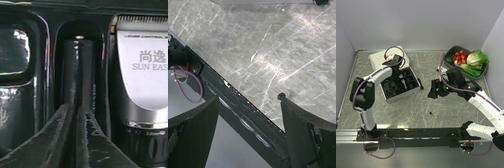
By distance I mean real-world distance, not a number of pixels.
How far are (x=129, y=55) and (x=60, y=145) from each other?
9.0 centimetres

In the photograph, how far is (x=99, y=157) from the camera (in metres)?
0.089

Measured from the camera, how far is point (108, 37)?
6.52 inches

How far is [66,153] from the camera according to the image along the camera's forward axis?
11.0 cm

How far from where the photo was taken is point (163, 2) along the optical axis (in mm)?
166

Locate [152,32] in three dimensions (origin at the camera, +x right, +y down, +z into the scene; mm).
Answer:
(36, -28, 177)

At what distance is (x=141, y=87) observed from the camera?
0.177 meters

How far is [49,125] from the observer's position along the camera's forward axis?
117mm

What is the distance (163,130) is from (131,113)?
0.019m

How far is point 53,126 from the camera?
11.5 centimetres

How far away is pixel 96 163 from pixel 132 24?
107 mm

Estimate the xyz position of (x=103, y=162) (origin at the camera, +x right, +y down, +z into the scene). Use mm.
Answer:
(5, 20, 85)

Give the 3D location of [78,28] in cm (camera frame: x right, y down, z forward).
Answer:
(-0.3, -2.7, 16.4)

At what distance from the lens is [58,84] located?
0.179 metres

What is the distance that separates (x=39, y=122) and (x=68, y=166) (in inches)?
3.56

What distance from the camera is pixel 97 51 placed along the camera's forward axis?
17.0 centimetres

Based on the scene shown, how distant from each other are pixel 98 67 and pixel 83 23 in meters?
0.024
